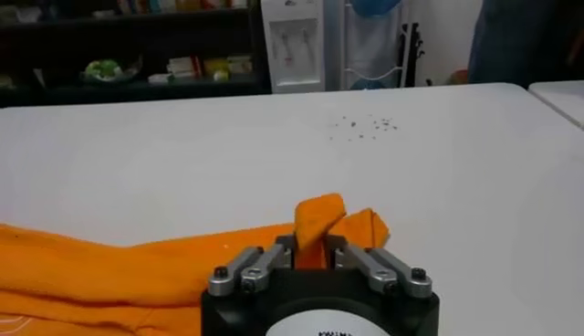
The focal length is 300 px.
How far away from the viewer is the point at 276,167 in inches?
17.23

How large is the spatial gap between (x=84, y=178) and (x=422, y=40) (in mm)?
1906

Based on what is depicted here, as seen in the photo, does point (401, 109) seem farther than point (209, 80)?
No

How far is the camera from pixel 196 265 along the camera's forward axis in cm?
30.2

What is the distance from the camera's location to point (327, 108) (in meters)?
0.58

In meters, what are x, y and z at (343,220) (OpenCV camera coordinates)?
(0.053, 0.057, 0.332)

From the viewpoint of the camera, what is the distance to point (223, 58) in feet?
6.15

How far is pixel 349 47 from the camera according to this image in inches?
73.45

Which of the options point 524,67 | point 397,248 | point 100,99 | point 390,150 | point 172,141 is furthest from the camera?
point 100,99

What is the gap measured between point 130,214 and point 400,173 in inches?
14.08

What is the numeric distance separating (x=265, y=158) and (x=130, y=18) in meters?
1.68

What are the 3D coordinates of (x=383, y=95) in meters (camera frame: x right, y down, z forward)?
(0.180, -0.150, 0.608)

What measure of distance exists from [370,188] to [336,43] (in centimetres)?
168.1

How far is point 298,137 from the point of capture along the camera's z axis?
1.644 ft

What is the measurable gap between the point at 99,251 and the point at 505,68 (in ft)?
3.17

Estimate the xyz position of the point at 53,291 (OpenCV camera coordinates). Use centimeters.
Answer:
(-23.2, 11.7, 28.4)

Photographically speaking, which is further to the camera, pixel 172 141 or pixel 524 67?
pixel 524 67

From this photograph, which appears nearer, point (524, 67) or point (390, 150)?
point (390, 150)

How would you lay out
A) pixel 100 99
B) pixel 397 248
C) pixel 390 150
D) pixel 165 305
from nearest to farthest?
pixel 165 305 → pixel 397 248 → pixel 390 150 → pixel 100 99

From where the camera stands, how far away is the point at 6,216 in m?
0.40

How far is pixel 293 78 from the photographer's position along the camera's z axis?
1651 mm

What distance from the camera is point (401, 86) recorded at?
167.4 centimetres

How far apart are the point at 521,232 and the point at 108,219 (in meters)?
0.48
